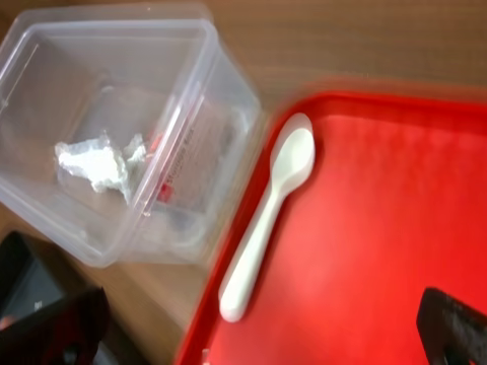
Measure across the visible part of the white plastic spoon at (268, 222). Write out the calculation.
Physical span: about 17.0 cm
Edge pixels: (231, 322), (307, 118)
Span in the image = sqrt((307 - 231)^2 + (322 - 118)^2) = 218 px
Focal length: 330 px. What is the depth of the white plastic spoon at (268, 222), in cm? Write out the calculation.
Depth = focal length * physical span / span in the image = 330 * 17.0 / 218 = 25.7 cm
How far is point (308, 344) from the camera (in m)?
0.222
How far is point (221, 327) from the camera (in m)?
0.255
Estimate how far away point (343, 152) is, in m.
0.253
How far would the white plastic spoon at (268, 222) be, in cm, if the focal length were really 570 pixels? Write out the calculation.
Depth = focal length * physical span / span in the image = 570 * 17.0 / 218 = 44.4 cm
